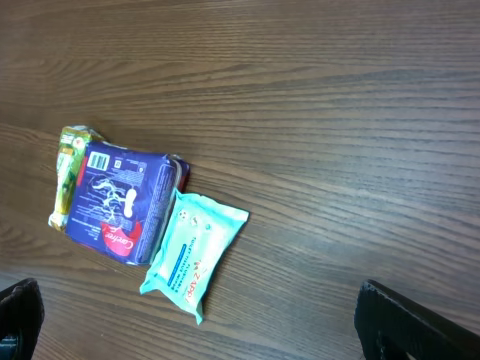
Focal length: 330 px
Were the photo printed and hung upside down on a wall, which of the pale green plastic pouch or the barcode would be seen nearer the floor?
the barcode
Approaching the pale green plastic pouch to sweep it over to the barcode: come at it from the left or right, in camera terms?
right
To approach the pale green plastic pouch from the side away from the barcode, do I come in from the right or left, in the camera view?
right
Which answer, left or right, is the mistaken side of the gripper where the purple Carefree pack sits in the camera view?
right
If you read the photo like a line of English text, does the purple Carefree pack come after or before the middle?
before
